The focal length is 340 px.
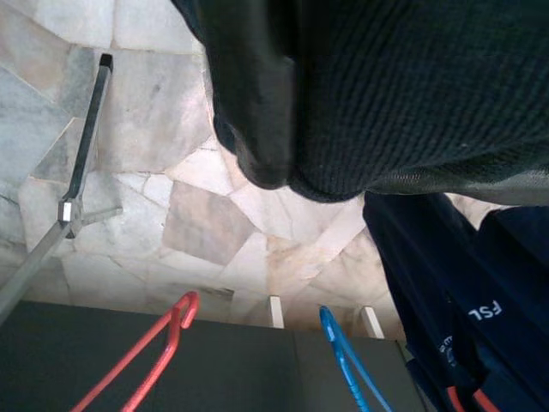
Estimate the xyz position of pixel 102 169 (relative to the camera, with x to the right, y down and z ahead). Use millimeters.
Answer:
(-453, -106, 890)

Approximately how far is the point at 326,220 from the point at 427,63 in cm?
101.6

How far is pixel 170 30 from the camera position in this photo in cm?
74.0

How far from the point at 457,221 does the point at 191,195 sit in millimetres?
671

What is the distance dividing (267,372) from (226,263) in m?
0.376

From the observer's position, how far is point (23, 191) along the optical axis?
0.900m

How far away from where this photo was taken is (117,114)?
82.2cm

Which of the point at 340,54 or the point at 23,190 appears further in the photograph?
the point at 23,190

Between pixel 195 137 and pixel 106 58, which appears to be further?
pixel 195 137

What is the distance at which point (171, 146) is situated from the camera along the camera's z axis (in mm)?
880

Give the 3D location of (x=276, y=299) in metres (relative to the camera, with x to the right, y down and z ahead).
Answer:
(0.007, 0.311, 1.183)

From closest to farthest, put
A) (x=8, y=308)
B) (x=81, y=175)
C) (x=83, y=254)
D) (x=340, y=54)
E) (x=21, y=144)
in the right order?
(x=340, y=54) < (x=8, y=308) < (x=81, y=175) < (x=21, y=144) < (x=83, y=254)

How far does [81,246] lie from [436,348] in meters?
0.964

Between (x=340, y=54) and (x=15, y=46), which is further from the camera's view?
(x=15, y=46)

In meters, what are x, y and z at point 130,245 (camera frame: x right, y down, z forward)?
(-0.436, 0.107, 1.027)

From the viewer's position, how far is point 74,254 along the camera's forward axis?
1.019 m

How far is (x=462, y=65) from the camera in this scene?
0.197 ft

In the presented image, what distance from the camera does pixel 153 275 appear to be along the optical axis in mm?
1103

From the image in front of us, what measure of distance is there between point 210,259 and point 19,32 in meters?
0.739

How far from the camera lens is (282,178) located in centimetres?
8.1

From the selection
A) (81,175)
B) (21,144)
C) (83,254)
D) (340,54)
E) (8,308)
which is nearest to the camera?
(340,54)

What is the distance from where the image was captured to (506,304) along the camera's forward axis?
1.535 feet

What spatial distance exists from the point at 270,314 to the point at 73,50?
35.98 inches
